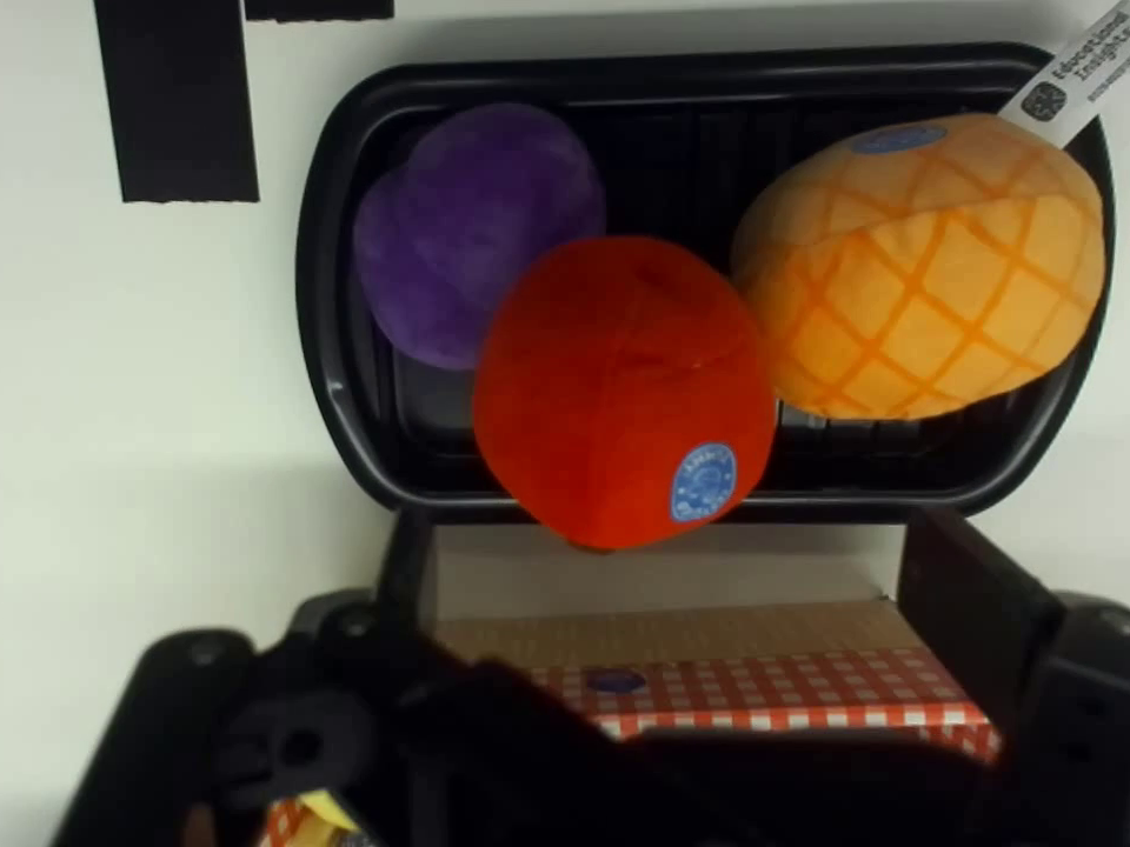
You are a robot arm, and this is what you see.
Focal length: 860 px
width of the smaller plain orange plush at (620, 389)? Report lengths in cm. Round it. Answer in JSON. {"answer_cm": 7}
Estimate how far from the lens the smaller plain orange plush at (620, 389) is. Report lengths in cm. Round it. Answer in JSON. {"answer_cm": 20}
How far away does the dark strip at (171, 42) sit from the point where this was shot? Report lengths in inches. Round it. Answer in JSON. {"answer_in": 12}
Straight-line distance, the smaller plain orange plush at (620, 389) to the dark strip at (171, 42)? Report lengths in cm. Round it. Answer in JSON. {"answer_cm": 21}
